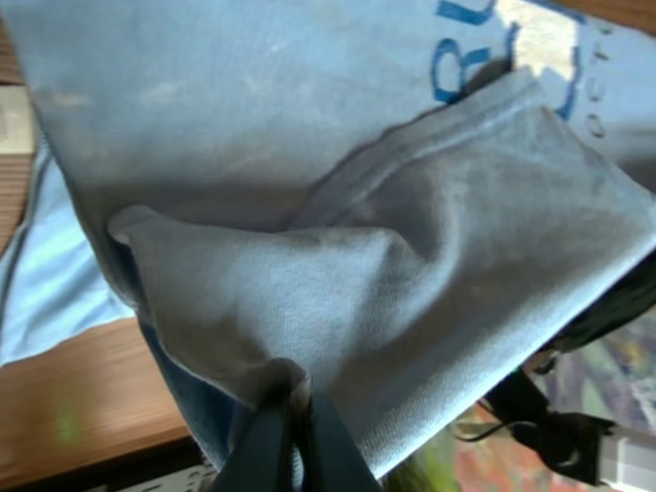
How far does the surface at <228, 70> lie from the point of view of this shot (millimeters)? About 164mm from the camera.
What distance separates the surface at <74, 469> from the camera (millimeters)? About 336mm.
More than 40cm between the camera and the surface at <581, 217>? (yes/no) No.
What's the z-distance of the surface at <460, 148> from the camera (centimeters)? It's roughly 23cm from the lens.
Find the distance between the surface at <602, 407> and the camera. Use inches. It's about 42in away.
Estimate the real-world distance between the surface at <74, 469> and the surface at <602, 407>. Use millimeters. Just about 1112mm.
